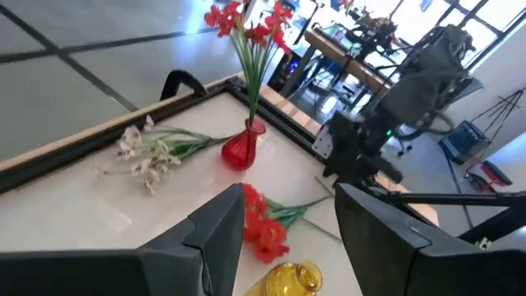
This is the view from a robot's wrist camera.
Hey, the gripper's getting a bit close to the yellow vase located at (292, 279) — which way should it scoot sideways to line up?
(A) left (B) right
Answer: (B)
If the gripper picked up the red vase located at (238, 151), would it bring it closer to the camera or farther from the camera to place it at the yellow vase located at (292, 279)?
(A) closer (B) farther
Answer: (A)
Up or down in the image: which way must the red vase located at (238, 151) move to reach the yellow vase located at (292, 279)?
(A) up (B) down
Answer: (B)
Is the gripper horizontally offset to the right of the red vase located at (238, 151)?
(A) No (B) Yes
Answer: (B)
